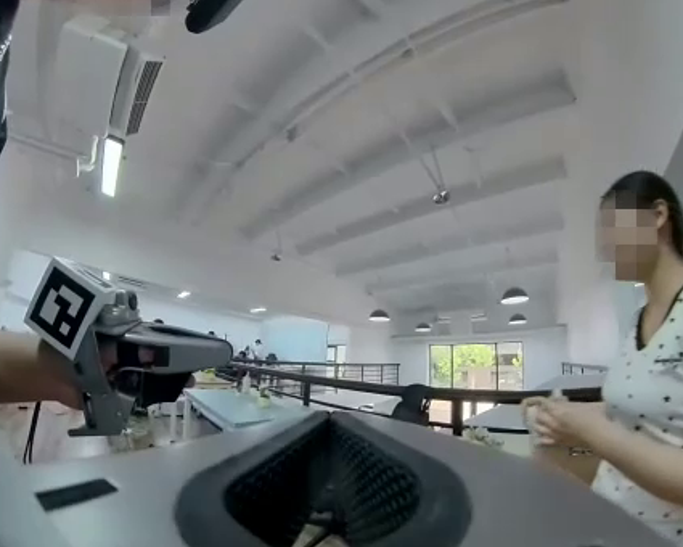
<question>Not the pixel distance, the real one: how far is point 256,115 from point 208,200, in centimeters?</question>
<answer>about 165.1 cm</answer>
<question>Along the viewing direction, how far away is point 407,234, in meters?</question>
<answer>about 4.866 m</answer>
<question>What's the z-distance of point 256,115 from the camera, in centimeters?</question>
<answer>about 221.2 cm</answer>
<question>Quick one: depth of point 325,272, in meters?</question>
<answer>about 6.355 m</answer>
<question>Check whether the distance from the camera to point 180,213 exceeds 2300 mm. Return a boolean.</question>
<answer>true</answer>
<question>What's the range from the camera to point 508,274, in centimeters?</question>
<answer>about 550.0 cm</answer>
